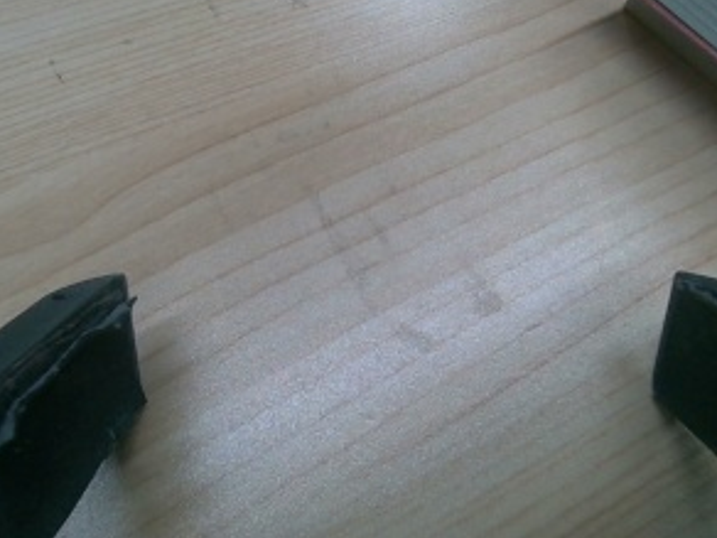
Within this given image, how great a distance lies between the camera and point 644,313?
0.105 metres

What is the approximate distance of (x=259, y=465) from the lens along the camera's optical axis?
91mm

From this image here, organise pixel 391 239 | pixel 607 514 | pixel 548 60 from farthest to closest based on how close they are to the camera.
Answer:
1. pixel 548 60
2. pixel 391 239
3. pixel 607 514

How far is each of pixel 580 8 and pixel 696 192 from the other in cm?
6.0

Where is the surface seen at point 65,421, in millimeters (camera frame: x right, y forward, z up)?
(-37, 66, -19)

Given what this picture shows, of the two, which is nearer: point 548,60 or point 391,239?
point 391,239

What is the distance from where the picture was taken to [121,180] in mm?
115

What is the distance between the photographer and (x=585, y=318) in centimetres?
10.4

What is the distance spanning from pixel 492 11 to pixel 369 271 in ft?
0.273

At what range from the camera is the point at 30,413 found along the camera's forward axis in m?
0.060

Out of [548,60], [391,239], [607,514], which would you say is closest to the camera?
[607,514]

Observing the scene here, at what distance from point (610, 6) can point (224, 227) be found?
0.385ft

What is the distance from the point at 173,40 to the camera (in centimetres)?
13.3

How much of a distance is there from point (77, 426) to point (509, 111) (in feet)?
0.357

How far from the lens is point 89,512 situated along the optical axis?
0.286ft

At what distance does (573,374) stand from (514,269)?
0.075 feet

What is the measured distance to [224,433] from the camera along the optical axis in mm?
93

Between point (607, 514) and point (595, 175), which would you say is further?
point (595, 175)

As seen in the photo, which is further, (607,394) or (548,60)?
(548,60)

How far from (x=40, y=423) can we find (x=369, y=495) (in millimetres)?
53

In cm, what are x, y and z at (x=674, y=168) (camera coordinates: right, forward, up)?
(7.0, 12.0, 2.2)

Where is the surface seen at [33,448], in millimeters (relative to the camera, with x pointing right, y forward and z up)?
(-38, 60, -21)

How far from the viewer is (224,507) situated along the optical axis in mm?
88
